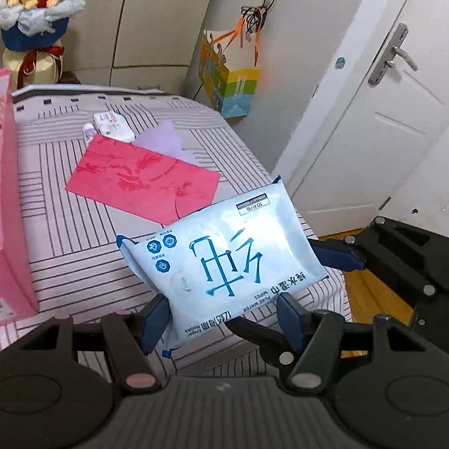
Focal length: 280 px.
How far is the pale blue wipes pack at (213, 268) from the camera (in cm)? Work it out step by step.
Actual span ≈ 10.0 cm
Opposite edges: (155, 292), (303, 232)
Span in the image = √((303 − 155)² + (292 − 232)²) = 160 px
Distance = focal length × actual span ÷ span in the image = 280 × 10.0 ÷ 160 = 17.5 cm
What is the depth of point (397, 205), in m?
1.392
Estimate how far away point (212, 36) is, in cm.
72.7
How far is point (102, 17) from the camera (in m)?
0.703
